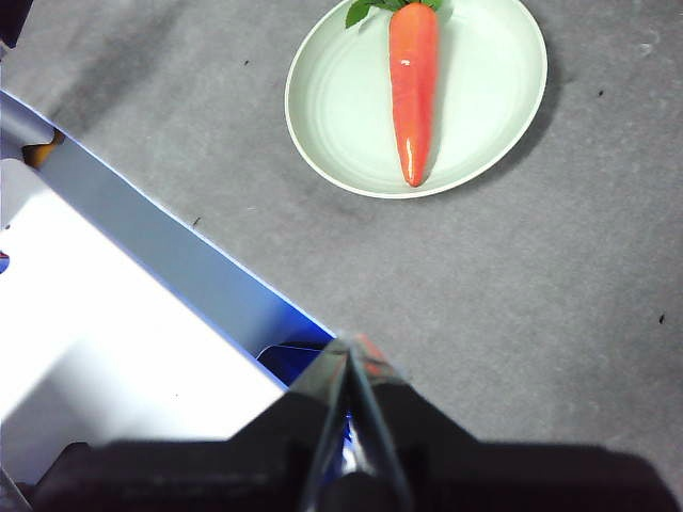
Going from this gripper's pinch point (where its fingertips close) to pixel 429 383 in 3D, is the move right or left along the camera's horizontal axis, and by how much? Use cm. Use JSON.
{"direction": "right", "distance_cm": 5.3}

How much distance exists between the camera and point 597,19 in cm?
36.6

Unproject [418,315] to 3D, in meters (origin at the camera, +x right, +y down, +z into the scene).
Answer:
(0.048, 0.043, 0.336)

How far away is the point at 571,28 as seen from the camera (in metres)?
0.370

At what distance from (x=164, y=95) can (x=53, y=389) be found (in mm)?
278

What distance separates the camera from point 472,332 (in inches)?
12.71

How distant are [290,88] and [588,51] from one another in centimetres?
22.9

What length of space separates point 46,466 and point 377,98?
0.396 metres

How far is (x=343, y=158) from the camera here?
0.382 m

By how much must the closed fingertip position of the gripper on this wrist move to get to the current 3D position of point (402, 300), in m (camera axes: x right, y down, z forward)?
(0.038, 0.007, 0.208)

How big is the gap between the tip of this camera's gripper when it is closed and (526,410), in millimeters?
212

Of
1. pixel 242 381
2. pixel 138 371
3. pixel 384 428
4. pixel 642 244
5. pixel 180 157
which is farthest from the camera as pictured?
pixel 180 157

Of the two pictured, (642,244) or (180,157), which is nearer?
(642,244)

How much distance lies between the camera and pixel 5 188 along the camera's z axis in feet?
1.595

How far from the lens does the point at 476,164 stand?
0.342m

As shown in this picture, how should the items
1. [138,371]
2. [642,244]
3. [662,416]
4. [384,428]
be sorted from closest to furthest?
[384,428]
[662,416]
[642,244]
[138,371]

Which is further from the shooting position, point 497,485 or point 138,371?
point 138,371

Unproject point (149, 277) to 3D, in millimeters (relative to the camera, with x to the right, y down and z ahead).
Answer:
(-176, 21, 425)

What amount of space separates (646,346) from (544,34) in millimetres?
242

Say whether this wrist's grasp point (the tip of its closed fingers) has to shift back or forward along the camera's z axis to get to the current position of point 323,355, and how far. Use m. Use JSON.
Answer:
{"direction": "back", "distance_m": 0.019}

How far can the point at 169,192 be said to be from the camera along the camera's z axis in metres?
0.420

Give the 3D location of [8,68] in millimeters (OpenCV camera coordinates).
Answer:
(-376, -204, 527)

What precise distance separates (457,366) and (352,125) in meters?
0.206

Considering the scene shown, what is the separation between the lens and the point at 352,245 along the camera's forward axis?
36.4cm

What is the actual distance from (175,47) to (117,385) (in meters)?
0.318

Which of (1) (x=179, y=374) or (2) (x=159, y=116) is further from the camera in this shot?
(2) (x=159, y=116)

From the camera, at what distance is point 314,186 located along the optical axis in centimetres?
38.8
